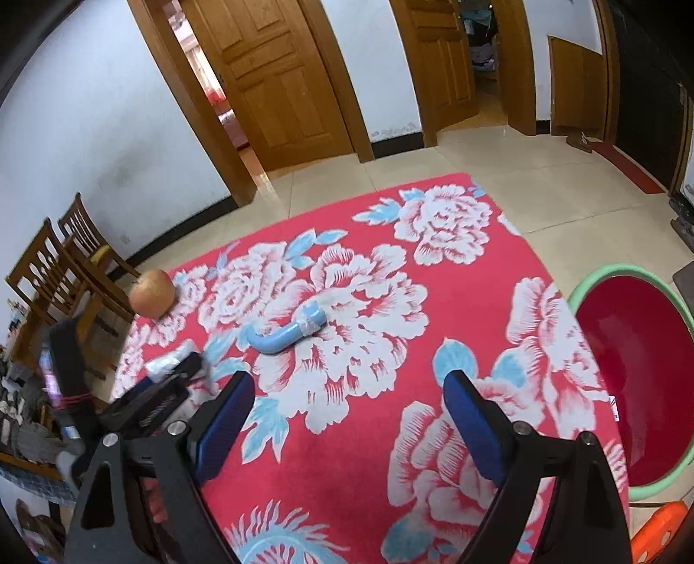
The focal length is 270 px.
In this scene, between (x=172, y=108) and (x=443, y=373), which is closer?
(x=443, y=373)

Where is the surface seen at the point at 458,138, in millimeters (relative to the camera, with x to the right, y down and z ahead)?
(782, -1153, 1507)

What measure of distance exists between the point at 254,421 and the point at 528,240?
3.635ft

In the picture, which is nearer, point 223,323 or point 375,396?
point 375,396

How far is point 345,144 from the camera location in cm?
162.6

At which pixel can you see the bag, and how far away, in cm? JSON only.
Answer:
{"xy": [171, 360], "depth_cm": 21.2}

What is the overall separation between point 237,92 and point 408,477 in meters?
2.175

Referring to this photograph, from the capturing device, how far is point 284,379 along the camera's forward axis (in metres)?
0.204

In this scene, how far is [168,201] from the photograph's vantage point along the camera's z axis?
1507mm

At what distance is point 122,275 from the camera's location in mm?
1840

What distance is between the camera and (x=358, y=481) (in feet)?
0.470

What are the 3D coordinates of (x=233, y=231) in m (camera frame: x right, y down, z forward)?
(-0.723, -0.439, 1.526)

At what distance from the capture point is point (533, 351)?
15.7 centimetres

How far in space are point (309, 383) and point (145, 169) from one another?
1.973 meters

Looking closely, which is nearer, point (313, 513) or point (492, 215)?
point (313, 513)

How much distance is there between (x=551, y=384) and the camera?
5.45 inches

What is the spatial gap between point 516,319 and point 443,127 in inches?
82.69

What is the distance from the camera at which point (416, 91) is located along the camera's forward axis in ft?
3.898
